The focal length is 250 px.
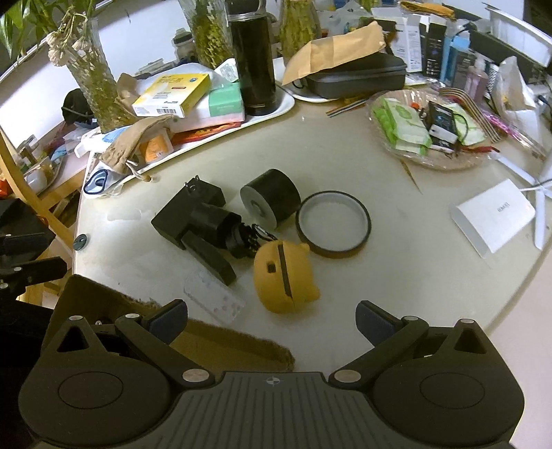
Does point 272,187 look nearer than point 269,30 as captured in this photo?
Yes

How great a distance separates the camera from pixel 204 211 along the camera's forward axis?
0.280 meters

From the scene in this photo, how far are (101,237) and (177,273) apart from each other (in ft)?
0.554

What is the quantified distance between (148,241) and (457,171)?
0.467 metres

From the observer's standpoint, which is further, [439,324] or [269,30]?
[269,30]

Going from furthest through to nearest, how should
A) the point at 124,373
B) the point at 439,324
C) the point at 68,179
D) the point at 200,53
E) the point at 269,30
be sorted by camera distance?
the point at 68,179
the point at 200,53
the point at 269,30
the point at 439,324
the point at 124,373

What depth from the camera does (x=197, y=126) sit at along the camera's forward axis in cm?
41.2

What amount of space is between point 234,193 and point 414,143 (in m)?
0.274

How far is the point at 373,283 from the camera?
9.97 inches

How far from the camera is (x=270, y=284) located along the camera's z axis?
224 mm

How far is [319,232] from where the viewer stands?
0.294 metres

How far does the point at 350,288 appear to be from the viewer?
254 mm

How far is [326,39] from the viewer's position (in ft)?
1.218

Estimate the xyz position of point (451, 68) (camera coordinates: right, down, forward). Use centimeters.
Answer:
(43.2, -41.3, 40.5)

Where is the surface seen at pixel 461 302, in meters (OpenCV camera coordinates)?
(0.207, 0.068, 0.223)

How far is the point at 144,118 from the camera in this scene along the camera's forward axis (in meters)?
0.386

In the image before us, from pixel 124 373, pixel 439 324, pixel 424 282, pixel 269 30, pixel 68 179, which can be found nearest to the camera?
pixel 124 373

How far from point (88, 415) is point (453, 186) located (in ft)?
1.382

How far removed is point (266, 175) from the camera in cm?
27.2

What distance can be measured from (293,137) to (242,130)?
95 millimetres

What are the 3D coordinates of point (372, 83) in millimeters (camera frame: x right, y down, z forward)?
(184, -289, 388)

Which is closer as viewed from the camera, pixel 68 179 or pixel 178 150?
pixel 178 150

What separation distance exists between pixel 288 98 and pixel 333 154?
0.576 ft
